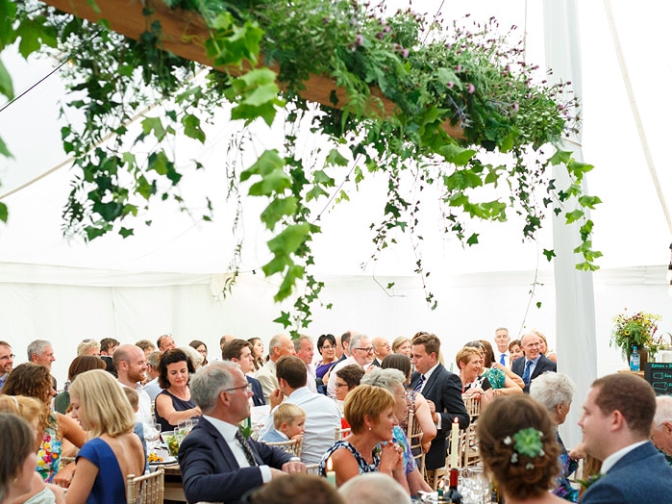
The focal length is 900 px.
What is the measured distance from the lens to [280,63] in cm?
256

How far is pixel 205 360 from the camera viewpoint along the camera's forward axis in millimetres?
9984

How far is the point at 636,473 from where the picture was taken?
3.06m

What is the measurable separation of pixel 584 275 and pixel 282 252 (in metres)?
3.75

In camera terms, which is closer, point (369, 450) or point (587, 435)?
point (587, 435)

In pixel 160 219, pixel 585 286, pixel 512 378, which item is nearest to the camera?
pixel 585 286

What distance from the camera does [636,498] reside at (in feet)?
9.72

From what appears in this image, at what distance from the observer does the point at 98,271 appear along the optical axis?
39.5 ft

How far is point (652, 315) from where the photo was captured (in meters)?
9.85

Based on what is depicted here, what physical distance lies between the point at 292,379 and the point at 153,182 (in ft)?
11.8

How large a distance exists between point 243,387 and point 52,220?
578cm

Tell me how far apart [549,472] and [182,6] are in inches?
64.4

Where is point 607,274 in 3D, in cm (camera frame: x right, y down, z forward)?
(373, 31, 1210)

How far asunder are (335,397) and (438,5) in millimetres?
3457

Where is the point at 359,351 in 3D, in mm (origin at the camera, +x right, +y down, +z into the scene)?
(246, 1053, 9450)

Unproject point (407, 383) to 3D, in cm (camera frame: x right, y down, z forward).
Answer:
(60, 110, 743)

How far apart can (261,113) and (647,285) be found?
36.0ft

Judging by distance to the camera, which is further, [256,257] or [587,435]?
[256,257]

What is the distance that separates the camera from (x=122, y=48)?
2.47m

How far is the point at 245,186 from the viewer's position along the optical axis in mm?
9140

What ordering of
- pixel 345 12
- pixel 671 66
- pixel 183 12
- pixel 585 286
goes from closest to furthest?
pixel 183 12
pixel 345 12
pixel 585 286
pixel 671 66

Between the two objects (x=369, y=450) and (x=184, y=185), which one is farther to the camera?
(x=184, y=185)

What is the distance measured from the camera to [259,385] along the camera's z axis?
27.5ft
